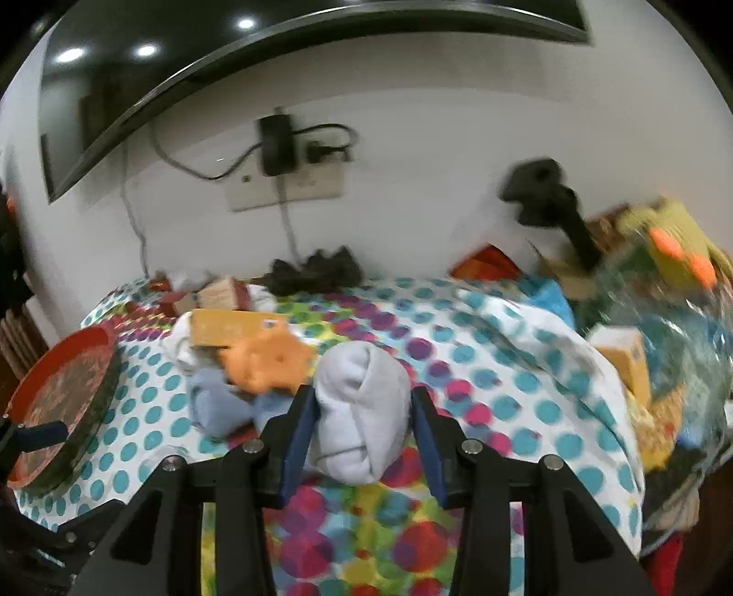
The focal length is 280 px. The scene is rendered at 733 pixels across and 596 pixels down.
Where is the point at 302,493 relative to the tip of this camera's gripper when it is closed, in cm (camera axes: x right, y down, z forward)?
(-4.0, 7.9, 2.6)

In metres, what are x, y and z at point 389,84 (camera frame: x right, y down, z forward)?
(0.031, -0.259, 0.234)

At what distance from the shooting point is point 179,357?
22.7 cm

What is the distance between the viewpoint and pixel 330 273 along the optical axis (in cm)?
34.7

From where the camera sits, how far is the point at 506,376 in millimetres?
213

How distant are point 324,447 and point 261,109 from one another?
1.217 ft

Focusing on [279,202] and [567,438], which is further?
[279,202]

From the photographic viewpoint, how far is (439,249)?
34.3cm

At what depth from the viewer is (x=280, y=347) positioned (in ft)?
0.591

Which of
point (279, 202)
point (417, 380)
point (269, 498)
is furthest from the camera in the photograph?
point (279, 202)

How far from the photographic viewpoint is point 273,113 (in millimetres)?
271

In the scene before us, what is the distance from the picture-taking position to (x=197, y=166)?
1.059 feet

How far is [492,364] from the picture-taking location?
0.745 ft

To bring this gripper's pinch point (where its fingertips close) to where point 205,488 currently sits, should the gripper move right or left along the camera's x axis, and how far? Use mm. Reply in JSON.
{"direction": "left", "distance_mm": 47}

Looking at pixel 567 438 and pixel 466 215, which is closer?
pixel 567 438

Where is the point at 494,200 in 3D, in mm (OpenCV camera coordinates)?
(159, -139, 291)

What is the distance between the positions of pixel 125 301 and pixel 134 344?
0.156 m

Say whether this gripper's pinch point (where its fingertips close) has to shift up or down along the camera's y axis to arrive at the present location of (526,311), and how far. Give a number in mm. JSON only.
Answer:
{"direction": "up", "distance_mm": 41}

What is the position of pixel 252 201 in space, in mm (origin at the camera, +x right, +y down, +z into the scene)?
(-149, -159, 343)

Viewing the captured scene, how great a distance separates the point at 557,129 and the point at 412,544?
0.416 metres

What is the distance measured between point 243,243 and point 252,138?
6.27 inches

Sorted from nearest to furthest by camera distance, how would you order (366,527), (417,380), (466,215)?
(366,527) → (417,380) → (466,215)

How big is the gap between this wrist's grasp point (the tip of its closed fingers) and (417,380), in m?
0.108

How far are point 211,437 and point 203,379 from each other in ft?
0.163

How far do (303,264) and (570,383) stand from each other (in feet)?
1.162

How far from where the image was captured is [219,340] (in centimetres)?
20.7

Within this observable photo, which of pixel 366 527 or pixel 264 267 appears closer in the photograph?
pixel 366 527
